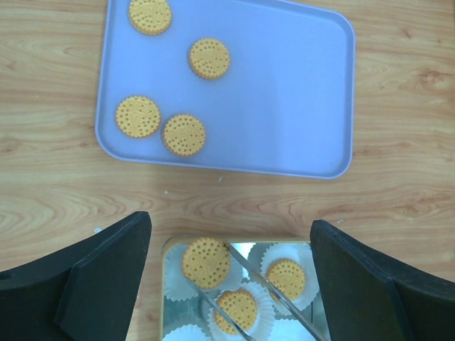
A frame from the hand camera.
(1) What is the vector from the point where the gripper's fingertips close together to the cookie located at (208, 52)? Camera axes: x right, y up, z forward. Unit: inches.
Solution: -1.0, 6.8, 9.1
